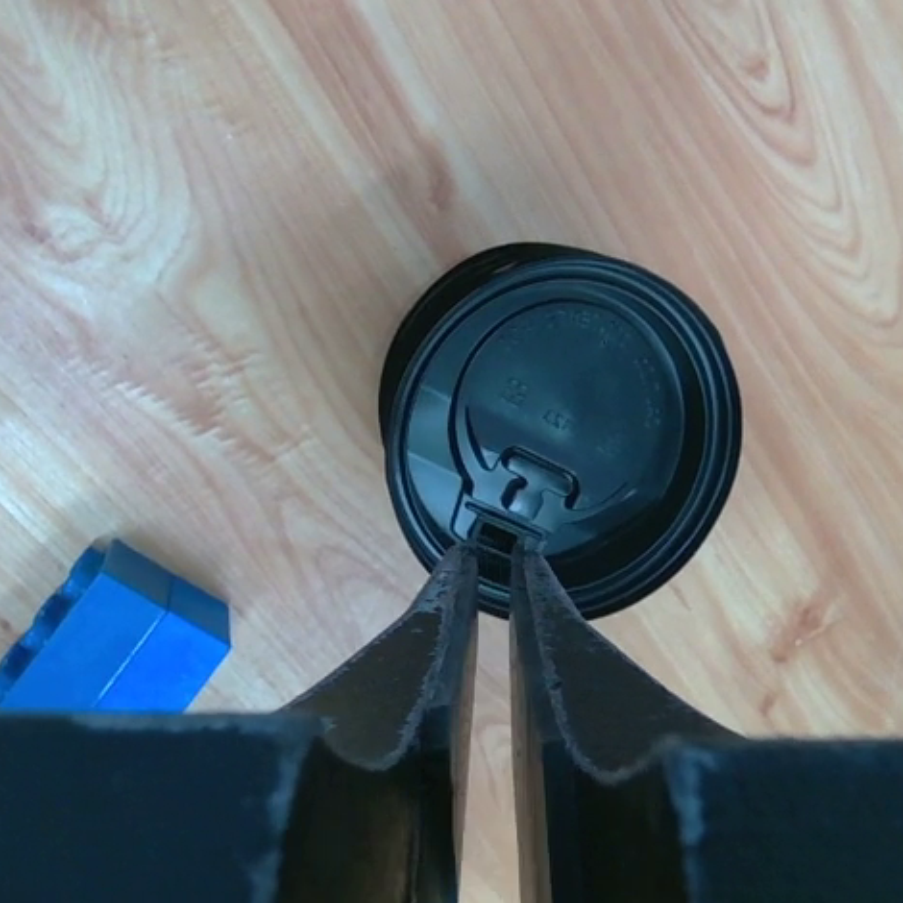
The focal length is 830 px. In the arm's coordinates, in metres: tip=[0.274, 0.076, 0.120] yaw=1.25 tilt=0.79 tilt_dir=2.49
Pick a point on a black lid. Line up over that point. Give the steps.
Black lid: pixel (556, 389)
Spot straight below the gripper: (419, 505)
Offset right in the image ≈ 0.034 m
Offset up in the image ≈ 0.028 m
Image right, in the arm's axes = (cos(yaw), sin(yaw)) = (cos(1.25), sin(1.25)) = (0.315, 0.949)
Image up, in the arm's axes = (-sin(yaw), cos(yaw)) = (-0.949, 0.315)
Move = offset right * image right + offset up * image up = 0.034 * (0.315, 0.949) + 0.028 * (-0.949, 0.315) = (-0.016, 0.041) m
New position = tip + move = (0.274, 0.076) + (-0.016, 0.041) = (0.258, 0.117) m
Length of the move = sqrt((-0.016)^2 + 0.041^2) = 0.044 m
Lined up to begin with (within 0.02 m)? 0.044 >= 0.02, so no
